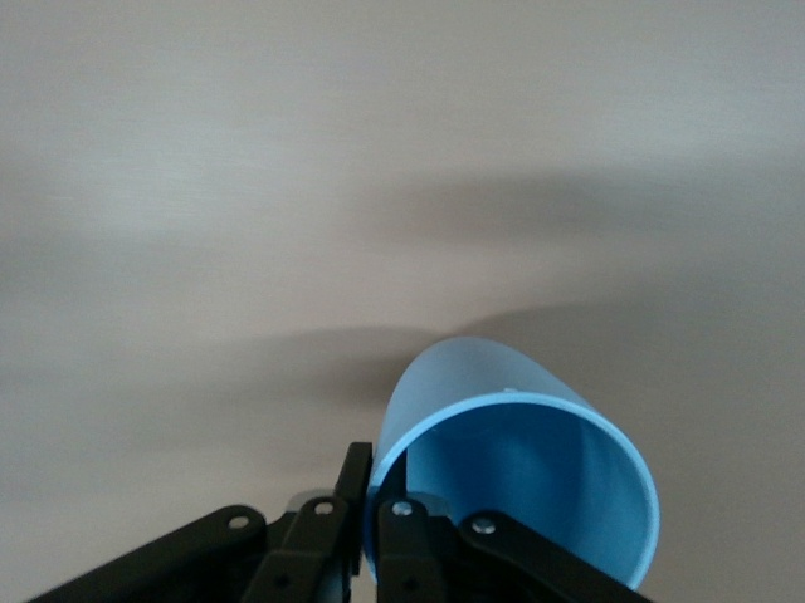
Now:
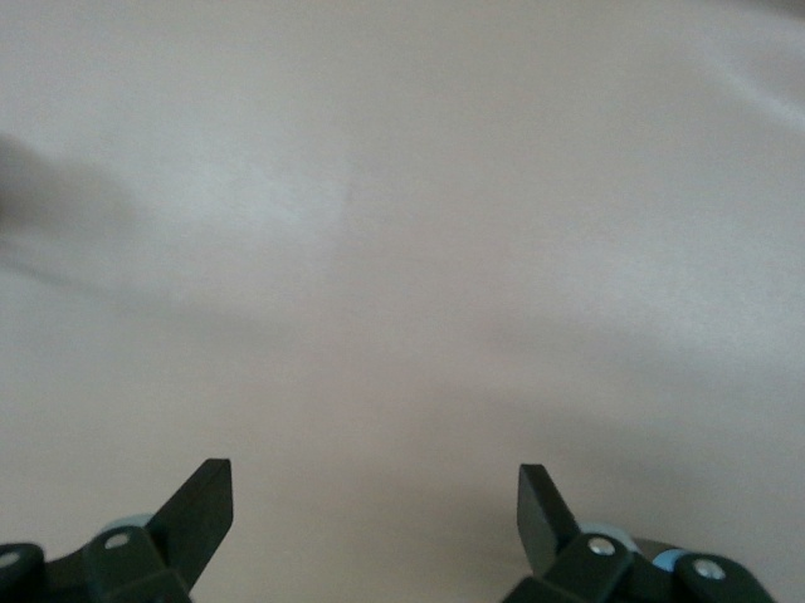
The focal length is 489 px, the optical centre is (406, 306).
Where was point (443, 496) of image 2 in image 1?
[763, 501]
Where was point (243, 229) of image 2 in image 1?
[273, 160]
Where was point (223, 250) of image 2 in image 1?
[249, 216]
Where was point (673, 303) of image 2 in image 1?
out of view
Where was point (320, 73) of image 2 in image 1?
out of view
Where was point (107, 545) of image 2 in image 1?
on the gripper
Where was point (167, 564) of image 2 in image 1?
on the gripper
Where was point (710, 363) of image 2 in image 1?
out of view
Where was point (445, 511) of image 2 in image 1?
[772, 522]
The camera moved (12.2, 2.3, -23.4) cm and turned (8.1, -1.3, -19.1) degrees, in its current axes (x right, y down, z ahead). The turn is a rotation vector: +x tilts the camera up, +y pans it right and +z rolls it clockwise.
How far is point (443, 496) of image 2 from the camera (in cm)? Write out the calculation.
In image 1: (763, 501)
Lens distortion: small
Without the rotation = (763, 501) rotated by (-8.1, 1.3, 19.1) degrees = (708, 713)
Parallax in x = 708 - 443 = 265 px
Pixels from centre = 708 - 406 = 302 px
Depth = (focal length · move right - pixels from centre · move ahead) / parallax = (489 · 12.2 - 302 · (-23.4)) / 265 = (5965.8 - (-7066.8)) / 265 = 13032.6 / 265 = 49.2 cm
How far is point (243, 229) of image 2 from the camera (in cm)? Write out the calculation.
In image 1: (273, 160)
Lens distortion: small
Without the rotation = (273, 160) rotated by (-8.1, 1.3, 19.1) degrees = (331, 200)
Parallax in x = 331 - 243 = 88 px
Pixels from centre = 331 - 406 = -75 px
Depth = (focal length · move right - pixels from centre · move ahead) / parallax = (489 · 12.2 - (-75) · (-23.4)) / 88 = (5965.8 - 1755) / 88 = 4210.8 / 88 = 47.9 cm
